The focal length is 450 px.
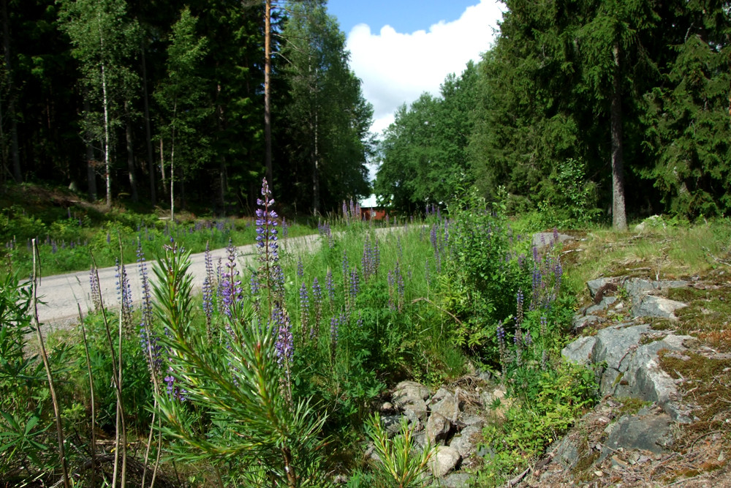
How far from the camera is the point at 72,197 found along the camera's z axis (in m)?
20.0

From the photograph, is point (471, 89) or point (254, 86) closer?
point (254, 86)

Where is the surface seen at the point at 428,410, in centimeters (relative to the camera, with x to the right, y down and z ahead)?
(60, 157, 422)

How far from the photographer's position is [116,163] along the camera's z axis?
2483 cm

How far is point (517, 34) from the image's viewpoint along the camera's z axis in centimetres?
1292

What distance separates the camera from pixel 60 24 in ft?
71.7

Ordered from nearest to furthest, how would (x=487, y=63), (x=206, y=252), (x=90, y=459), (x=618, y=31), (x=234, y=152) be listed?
(x=90, y=459)
(x=206, y=252)
(x=618, y=31)
(x=487, y=63)
(x=234, y=152)

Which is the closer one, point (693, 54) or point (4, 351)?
point (4, 351)

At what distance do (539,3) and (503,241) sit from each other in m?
9.58

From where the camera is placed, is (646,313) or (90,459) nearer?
(90,459)

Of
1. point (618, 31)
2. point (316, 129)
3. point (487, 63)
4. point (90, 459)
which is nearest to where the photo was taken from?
point (90, 459)

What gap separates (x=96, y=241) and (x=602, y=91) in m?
14.2

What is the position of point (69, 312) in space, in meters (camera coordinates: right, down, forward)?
(-3.75, 0.87, 5.64)

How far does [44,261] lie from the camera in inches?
401

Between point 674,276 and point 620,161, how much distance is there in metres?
7.39

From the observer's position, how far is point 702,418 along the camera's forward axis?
2.77 meters

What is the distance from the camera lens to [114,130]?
2061 cm

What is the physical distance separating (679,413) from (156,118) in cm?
2615

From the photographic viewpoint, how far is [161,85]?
22.9m

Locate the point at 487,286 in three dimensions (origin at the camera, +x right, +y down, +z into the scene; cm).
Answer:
(142, 49, 519)

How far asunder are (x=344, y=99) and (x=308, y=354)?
97.6 feet

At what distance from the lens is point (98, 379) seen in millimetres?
3211

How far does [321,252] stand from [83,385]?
4198 mm
